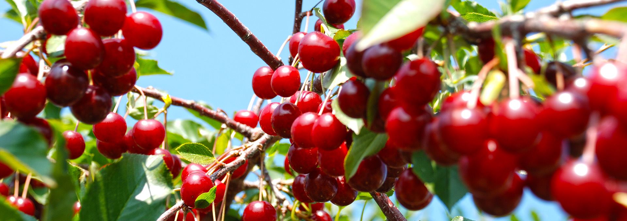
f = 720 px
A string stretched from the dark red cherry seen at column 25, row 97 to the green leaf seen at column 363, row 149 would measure 15cm.
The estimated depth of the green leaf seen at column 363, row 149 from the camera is 34cm.
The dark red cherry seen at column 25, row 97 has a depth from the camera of 31cm.
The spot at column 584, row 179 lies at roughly 24cm from the camera.
